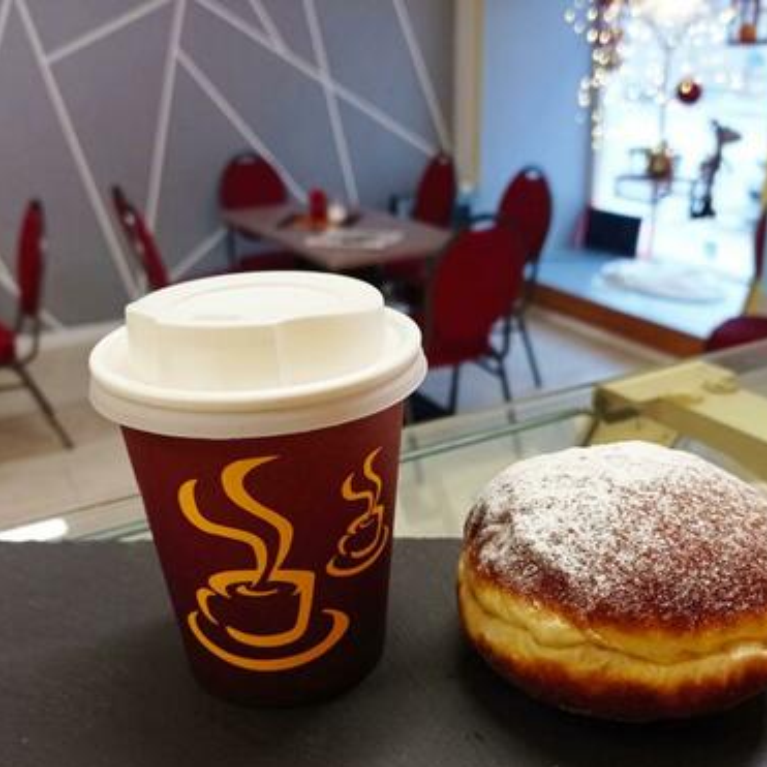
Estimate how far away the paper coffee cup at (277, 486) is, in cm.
47.0
